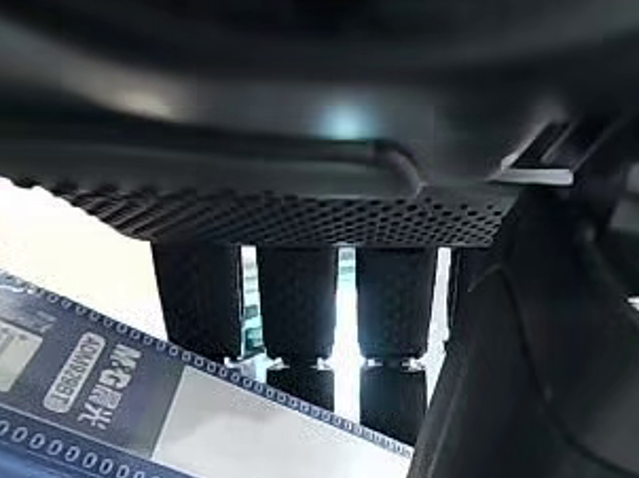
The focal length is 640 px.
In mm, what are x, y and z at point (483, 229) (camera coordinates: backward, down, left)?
(-85, -1, -21)

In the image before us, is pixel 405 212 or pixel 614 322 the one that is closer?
pixel 614 322

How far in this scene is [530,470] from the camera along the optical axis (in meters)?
0.056

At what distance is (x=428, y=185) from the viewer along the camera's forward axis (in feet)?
0.231

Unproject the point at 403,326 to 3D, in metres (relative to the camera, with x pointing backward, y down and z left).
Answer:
(-0.131, 0.018, -0.017)

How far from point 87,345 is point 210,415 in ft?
0.072

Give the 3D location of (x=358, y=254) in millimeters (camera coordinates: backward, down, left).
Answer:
(-128, 3, -8)

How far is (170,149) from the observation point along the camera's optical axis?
6.6 cm

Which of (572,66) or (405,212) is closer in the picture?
(572,66)

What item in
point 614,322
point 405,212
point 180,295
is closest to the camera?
point 614,322

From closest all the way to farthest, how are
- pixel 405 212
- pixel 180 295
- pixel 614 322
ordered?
1. pixel 614 322
2. pixel 405 212
3. pixel 180 295

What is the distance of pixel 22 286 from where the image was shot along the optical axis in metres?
0.106

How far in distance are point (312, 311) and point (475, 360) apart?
0.069 meters

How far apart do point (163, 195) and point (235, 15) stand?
0.097ft

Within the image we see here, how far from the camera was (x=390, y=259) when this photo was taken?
0.124m

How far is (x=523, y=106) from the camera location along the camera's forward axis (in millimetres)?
58

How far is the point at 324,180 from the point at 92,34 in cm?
2.3

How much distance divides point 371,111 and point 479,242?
0.119 feet

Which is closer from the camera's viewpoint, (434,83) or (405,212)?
(434,83)

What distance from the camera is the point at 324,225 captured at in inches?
3.52

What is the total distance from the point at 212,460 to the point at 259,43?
0.061 metres

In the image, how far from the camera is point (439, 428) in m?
0.069

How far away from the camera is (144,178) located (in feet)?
0.230
